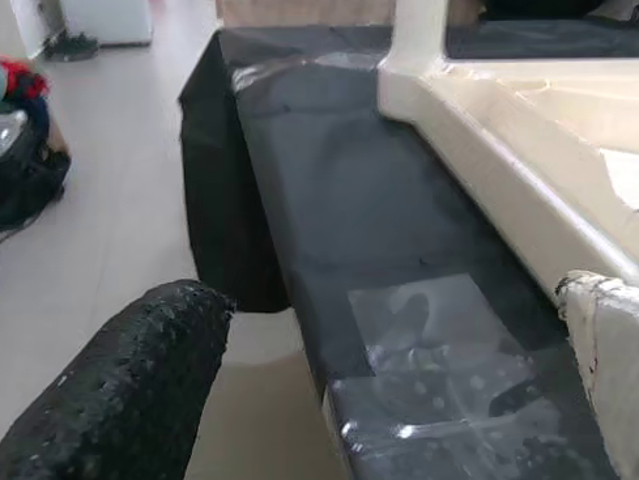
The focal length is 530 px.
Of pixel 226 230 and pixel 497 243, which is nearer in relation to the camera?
pixel 497 243

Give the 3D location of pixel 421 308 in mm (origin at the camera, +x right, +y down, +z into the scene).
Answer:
(41, 28, 213)

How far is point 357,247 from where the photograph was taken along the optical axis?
249mm

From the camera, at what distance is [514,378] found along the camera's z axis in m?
0.18

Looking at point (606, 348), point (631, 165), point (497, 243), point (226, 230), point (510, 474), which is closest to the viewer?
point (606, 348)

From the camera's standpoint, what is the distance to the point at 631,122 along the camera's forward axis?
336mm

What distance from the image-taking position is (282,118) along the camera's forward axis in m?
0.40

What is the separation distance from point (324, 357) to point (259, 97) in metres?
0.30

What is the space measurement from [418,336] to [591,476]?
74 millimetres

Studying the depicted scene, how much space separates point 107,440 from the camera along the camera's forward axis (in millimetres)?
63

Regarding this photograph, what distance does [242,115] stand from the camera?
423 mm

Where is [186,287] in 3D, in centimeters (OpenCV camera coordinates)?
(-2.3, 0.8, 9.6)

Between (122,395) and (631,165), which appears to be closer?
(122,395)

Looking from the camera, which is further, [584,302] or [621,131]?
[621,131]

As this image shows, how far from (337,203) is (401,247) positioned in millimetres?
52

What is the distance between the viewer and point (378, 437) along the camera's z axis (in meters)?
0.16

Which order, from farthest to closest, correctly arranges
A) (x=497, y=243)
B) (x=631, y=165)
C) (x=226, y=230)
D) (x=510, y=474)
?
(x=226, y=230)
(x=631, y=165)
(x=497, y=243)
(x=510, y=474)

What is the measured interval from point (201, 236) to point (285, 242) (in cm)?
65.2

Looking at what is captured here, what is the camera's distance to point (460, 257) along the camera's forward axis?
0.24 metres

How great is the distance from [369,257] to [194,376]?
164 mm

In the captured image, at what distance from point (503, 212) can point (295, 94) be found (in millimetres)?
242

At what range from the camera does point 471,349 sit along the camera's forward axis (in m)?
0.19

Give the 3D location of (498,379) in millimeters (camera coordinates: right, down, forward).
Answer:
(61, 48, 179)
